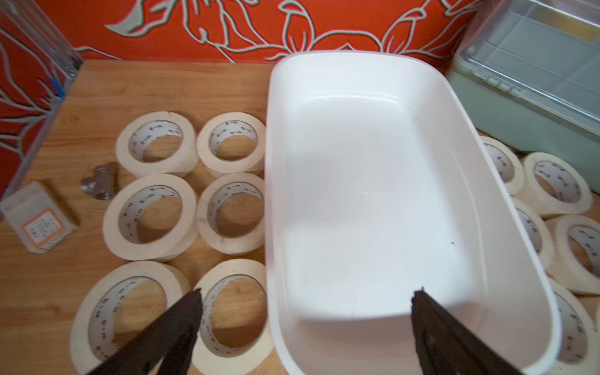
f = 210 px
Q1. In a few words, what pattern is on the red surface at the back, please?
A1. White floral line drawings

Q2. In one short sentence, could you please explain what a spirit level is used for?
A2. It is used to check whether a surface is perfectly horizontal or vertical.

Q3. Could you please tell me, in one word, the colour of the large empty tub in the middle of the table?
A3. White

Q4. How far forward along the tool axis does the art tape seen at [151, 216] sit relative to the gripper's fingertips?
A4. 0.203 metres

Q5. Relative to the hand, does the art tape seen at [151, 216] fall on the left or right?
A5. left

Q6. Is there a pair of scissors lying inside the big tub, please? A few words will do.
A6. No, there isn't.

